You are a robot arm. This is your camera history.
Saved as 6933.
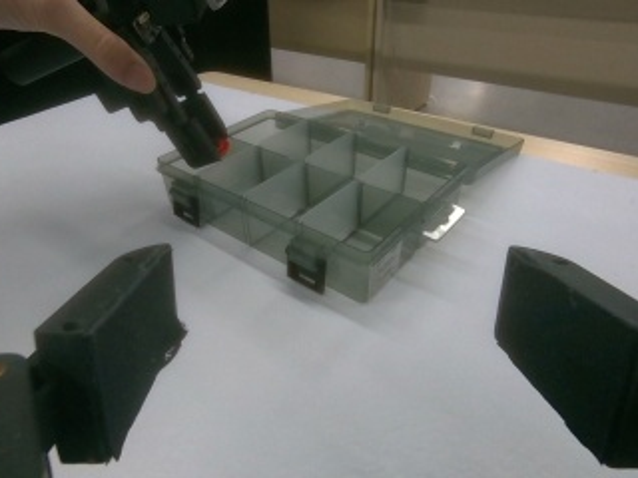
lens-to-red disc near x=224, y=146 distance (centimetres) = 33.4
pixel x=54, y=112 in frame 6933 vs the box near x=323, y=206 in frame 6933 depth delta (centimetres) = 24.8
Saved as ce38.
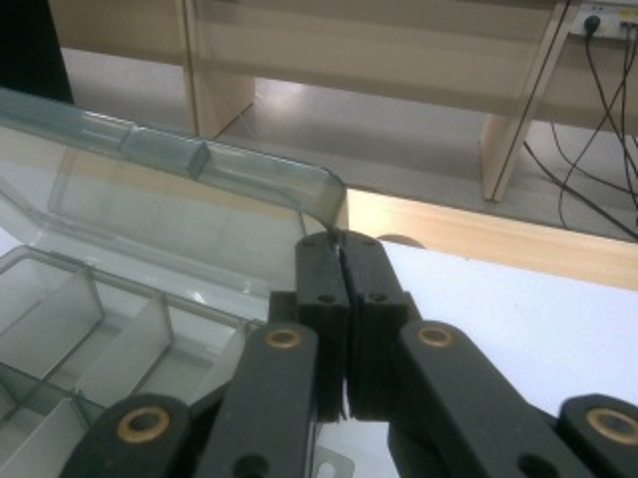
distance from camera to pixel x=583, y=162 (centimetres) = 191.8
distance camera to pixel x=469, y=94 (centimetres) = 146.8
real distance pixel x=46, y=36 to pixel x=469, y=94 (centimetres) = 129.9
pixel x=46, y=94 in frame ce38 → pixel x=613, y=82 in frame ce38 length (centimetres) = 167.5
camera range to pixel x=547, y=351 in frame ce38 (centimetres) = 26.6
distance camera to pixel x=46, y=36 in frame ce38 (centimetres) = 116.3
